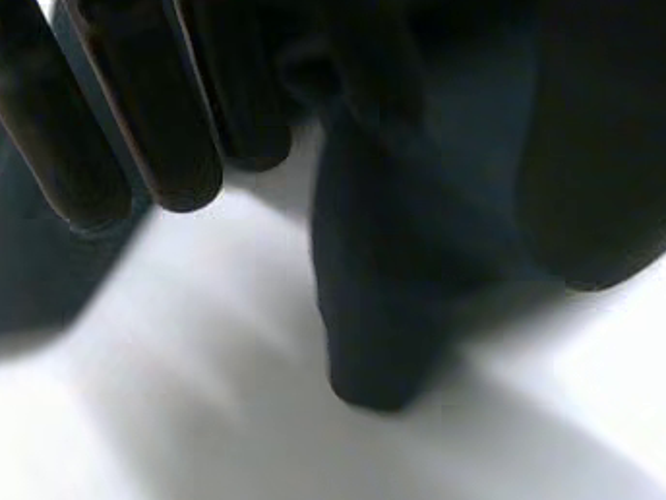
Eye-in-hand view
Out of the spot at (246, 254) and the spot at (241, 431), the one further from the camera is the spot at (246, 254).
Looking through the camera, the spot at (484, 355) is about 197 mm away.
Looking through the camera, the spot at (30, 400) is about 239 mm away.
Measured from the camera, the spot at (242, 272) is 246 mm away.
The depth of the spot at (138, 239) is 274 mm.
The distance between the lens and the spot at (140, 312) is 249 mm.
